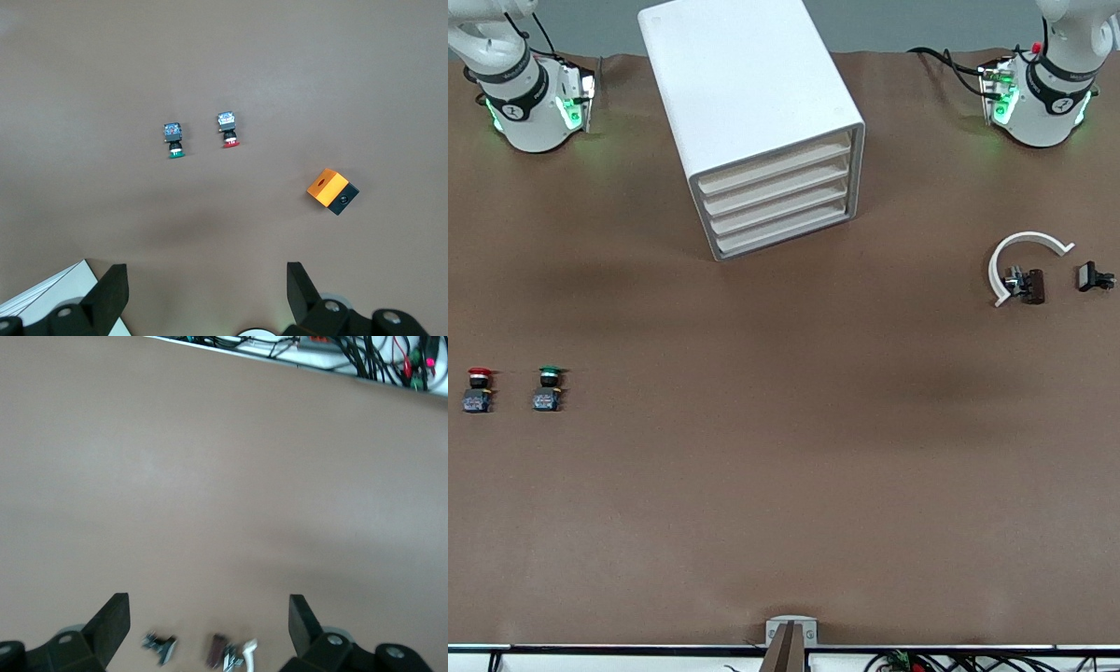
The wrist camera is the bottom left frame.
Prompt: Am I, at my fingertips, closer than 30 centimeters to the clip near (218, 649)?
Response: nope

